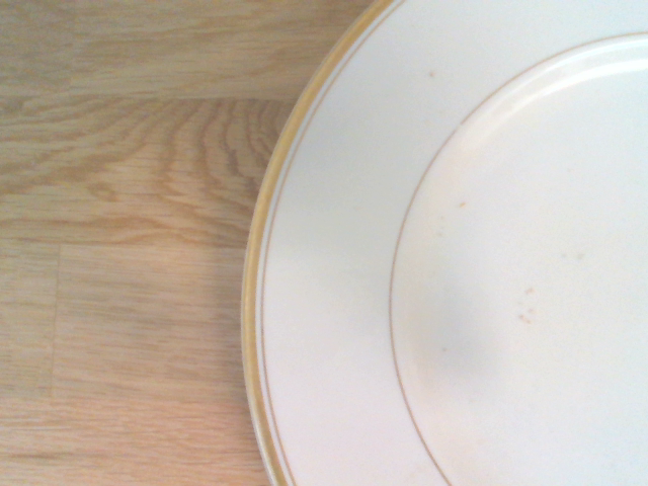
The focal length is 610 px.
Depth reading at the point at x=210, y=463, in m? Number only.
0.199
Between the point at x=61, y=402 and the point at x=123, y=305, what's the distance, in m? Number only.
0.037
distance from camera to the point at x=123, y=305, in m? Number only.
0.207
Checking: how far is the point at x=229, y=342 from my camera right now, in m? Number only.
0.204
